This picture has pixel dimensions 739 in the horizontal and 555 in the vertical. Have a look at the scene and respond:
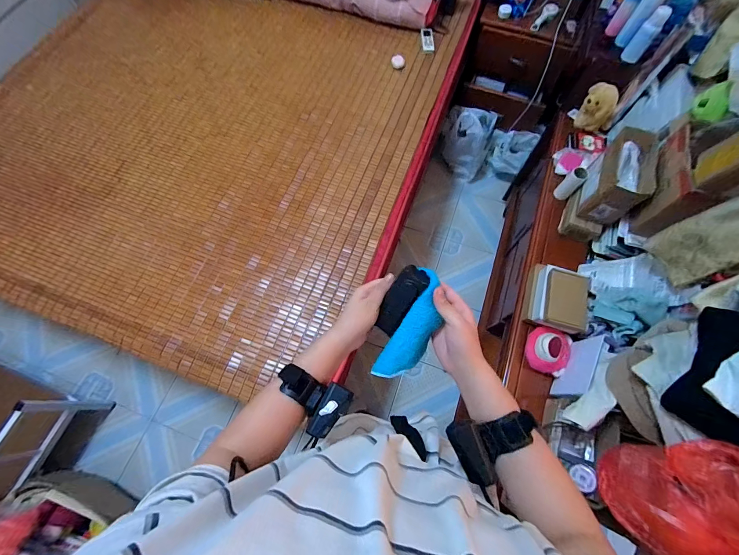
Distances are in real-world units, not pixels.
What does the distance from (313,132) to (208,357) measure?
34.29 inches

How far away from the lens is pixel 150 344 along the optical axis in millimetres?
905

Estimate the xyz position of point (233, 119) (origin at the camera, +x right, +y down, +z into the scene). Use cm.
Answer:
(-52.9, -61.1, 122.7)

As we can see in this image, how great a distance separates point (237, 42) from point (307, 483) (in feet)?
5.803

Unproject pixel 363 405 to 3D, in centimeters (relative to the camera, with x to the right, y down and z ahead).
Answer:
(-2.5, 54.1, 133.5)

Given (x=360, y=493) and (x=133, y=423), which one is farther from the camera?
(x=133, y=423)

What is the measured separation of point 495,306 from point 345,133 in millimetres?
886

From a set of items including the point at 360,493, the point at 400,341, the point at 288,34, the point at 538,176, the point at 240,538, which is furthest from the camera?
the point at 288,34

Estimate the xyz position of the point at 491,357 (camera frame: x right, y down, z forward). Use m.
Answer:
(0.472, 0.310, 1.220)

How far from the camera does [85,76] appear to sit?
1358 mm

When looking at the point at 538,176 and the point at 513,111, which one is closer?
the point at 538,176

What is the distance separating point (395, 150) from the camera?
1.150 metres

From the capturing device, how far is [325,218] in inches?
41.50

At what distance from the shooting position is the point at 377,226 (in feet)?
3.392

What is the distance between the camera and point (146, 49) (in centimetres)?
141.1

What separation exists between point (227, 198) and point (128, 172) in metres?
0.408

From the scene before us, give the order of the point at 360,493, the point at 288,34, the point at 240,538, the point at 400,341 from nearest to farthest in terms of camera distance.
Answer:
1. the point at 240,538
2. the point at 360,493
3. the point at 400,341
4. the point at 288,34

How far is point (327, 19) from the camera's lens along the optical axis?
1441 millimetres

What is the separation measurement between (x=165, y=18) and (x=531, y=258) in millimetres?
1961

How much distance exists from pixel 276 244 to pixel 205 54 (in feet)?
3.451

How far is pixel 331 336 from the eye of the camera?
17.33 inches

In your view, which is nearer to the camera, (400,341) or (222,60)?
(400,341)

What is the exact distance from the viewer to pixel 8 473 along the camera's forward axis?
3.348 ft
